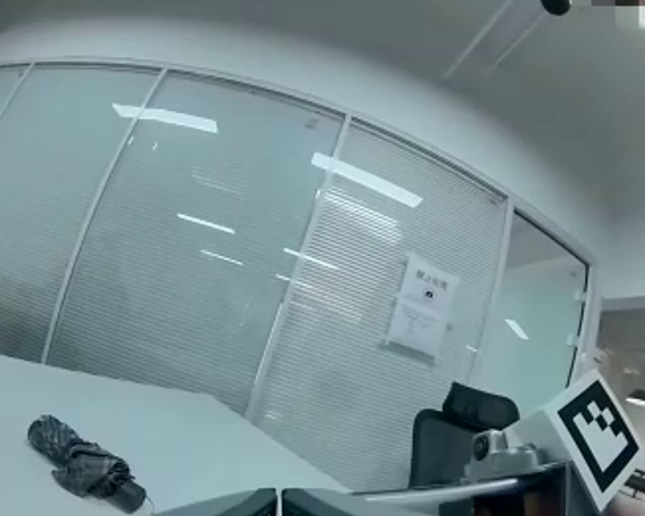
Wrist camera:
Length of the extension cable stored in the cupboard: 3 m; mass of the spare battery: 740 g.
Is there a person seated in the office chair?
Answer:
No, there is not.
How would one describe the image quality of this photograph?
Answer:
The image is somewhat soft and low in resolution, with a cool tint and noticeable wide-angle distortion.
Roughly how far is the point at (423, 316) from the surface at (104, 397) in the actual scene? (in m)
Answer:
1.44 metres.
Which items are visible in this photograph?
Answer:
The photograph shows a folded black umbrella, a white table, a black office chair, a white cube with a black-and-white marker, glass partitions with blinds, and a posted notice.
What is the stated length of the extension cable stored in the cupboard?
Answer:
It is 3 m.
Let me know the depth of the surface at (229, 300). (in m)
Answer:
1.32 metres.
